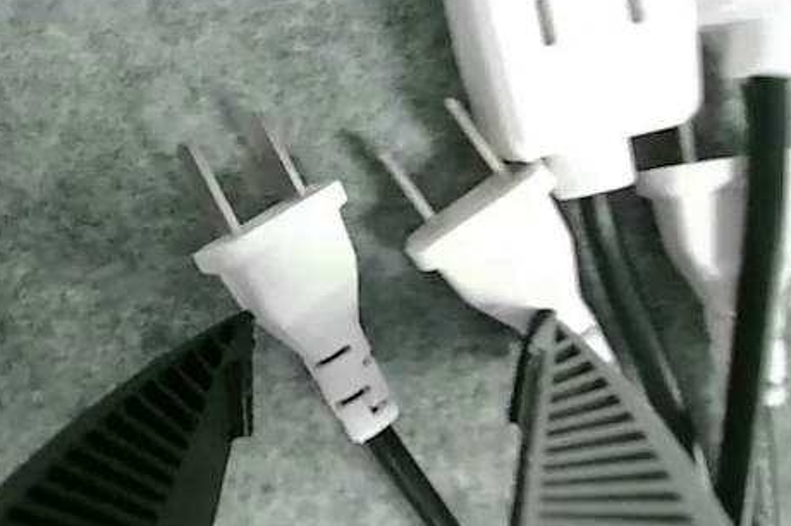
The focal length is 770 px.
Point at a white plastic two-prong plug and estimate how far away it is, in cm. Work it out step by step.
Position in the image: (501, 244)
Edge pixels: (463, 298), (553, 182)
Apparent span = √((553 - 463)² + (298 - 182)²) = 147 px
Real span ≈ 1.9 cm
Depth = focal length · real span / apparent span = 770 · 1.9 / 147 = 10.0 cm
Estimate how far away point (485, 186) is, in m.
0.106
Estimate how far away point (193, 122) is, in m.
0.103
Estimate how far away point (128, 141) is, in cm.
10.4
